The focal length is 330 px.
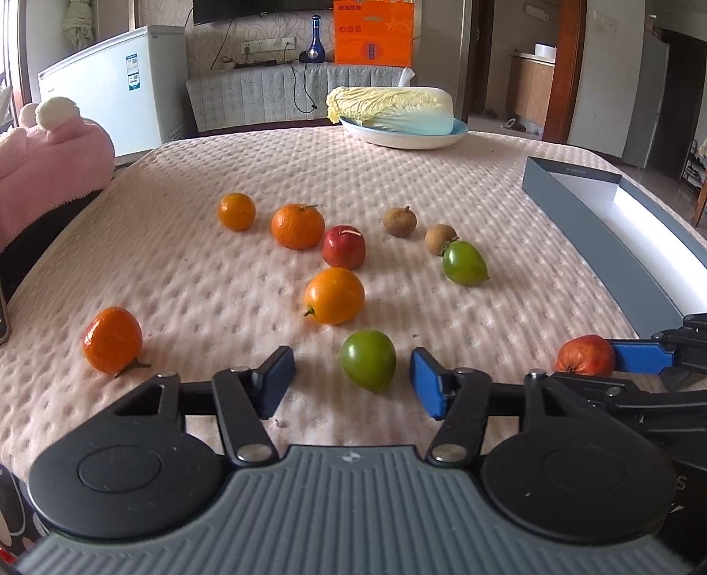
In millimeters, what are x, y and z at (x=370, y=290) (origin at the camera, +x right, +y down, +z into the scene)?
(12, 9, 213)

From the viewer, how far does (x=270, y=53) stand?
1.697 meters

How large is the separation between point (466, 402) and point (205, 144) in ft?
1.774

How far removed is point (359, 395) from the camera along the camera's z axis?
153mm

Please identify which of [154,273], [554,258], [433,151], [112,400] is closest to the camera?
[112,400]

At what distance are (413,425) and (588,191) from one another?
396mm

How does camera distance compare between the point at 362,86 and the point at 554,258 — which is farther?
the point at 362,86

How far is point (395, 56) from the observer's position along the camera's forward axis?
143.5 centimetres

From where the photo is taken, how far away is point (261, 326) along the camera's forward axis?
186 mm

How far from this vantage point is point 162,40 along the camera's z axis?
1.179 meters

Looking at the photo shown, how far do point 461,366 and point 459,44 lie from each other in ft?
7.502

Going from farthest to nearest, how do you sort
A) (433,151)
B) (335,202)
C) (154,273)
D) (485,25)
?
(485,25), (433,151), (335,202), (154,273)

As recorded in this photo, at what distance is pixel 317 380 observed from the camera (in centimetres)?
15.9

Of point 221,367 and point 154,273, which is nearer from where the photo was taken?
point 221,367

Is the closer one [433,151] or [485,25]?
[433,151]

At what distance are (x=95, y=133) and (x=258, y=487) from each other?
17.63 inches

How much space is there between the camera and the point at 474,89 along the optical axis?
295.7 cm

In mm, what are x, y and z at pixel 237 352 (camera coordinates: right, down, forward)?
(-63, 42, 171)

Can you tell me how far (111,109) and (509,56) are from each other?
3663mm

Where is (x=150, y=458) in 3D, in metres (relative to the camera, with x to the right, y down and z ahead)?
(-0.041, 0.037, 0.050)

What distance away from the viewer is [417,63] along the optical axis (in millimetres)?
1777

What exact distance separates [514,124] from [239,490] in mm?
3449

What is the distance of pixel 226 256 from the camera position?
9.38 inches
